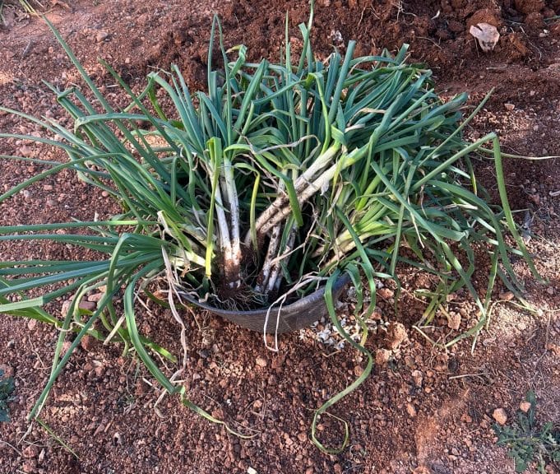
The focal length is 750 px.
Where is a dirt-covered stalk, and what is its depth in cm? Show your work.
Pixel: (233, 227)
Endpoints: (229, 158), (235, 286)
Span in the image = √((235 - 229)² + (286 - 158)²) = 128 px
Actual span ≈ 23.4 cm
Depth = focal length × actual span / span in the image = 750 × 23.4 / 128 = 137.1 cm
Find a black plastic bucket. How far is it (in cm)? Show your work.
Pixel: (279, 313)
Endpoints: (185, 299), (338, 298)
Span in the image = √((338 - 185)² + (299 - 298)²) = 153 px
Actual span ≈ 28.1 cm
Depth = focal length × actual span / span in the image = 750 × 28.1 / 153 = 137.7 cm
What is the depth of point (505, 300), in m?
1.606
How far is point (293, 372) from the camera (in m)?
1.523
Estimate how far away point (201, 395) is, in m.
1.500
